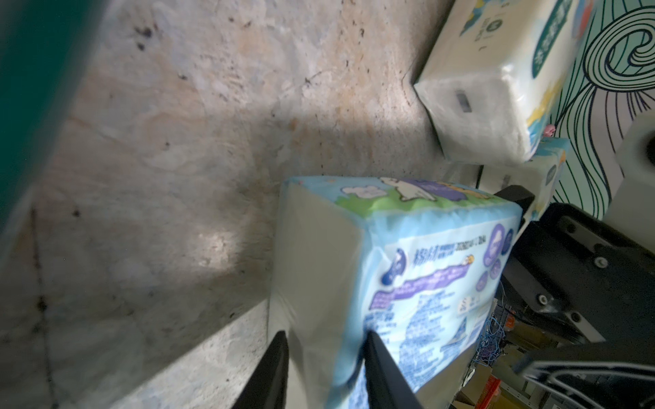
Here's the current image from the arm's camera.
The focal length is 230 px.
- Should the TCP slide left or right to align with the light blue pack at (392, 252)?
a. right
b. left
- a
